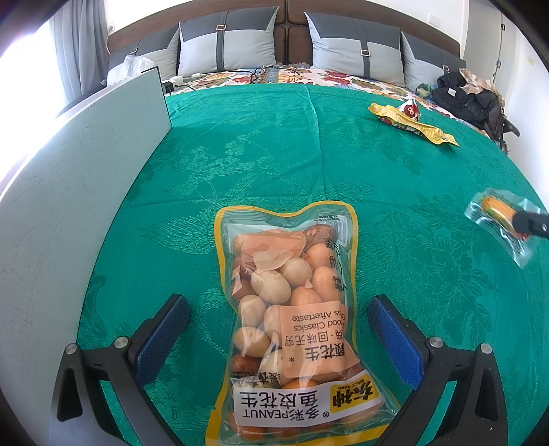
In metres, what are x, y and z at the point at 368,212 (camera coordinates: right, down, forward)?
(0.071, -0.018, 0.153)

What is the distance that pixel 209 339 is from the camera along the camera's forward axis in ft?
0.332

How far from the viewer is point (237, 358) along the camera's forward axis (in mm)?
75

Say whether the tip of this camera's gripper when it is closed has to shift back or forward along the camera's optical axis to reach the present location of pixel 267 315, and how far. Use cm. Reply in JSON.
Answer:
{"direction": "back", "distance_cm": 4.5}

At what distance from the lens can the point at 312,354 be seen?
0.073 meters

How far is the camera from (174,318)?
90mm

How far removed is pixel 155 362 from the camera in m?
0.065

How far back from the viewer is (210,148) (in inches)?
8.24

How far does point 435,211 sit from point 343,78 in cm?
93.5

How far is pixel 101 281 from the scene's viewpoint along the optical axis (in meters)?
0.116

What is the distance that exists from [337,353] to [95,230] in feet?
0.624

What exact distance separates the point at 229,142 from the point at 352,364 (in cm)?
22.9

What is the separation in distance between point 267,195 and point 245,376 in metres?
0.129

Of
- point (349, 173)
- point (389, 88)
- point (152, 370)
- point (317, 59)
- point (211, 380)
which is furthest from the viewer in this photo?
point (317, 59)

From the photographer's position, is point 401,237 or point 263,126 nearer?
point 401,237

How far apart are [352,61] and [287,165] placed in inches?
43.66

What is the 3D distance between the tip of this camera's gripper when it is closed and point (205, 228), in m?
0.066

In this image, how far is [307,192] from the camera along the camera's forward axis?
0.165 metres

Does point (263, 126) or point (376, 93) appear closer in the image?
point (263, 126)

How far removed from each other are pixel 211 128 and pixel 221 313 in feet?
0.759

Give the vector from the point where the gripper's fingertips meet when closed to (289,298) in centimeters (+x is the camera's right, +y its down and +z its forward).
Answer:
(0.6, -0.7, -4.0)

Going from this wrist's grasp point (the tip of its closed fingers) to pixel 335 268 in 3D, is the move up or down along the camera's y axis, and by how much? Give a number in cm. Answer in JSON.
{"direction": "up", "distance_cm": 1.9}

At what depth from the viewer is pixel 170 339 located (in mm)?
83

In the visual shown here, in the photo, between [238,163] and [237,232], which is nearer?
[237,232]

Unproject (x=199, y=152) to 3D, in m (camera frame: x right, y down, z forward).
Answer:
(-0.084, -0.090, 0.205)

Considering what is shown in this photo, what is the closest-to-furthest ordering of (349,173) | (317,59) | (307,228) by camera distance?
(307,228) < (349,173) < (317,59)

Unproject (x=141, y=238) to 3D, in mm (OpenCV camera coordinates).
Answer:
(-105, 2, 140)
